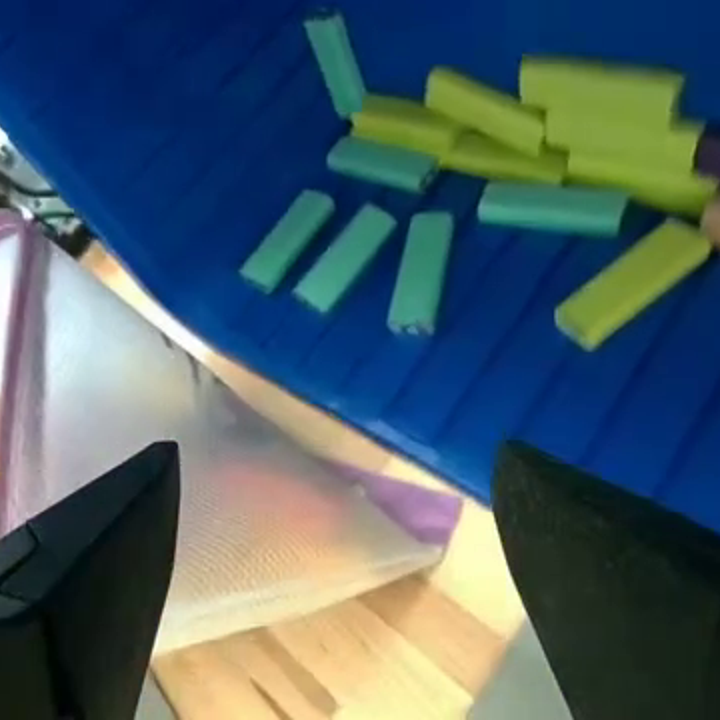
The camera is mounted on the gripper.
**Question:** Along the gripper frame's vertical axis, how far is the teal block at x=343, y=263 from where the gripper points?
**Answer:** 2.6 cm down

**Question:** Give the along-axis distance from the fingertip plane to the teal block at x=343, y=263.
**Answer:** approximately 29.5 cm

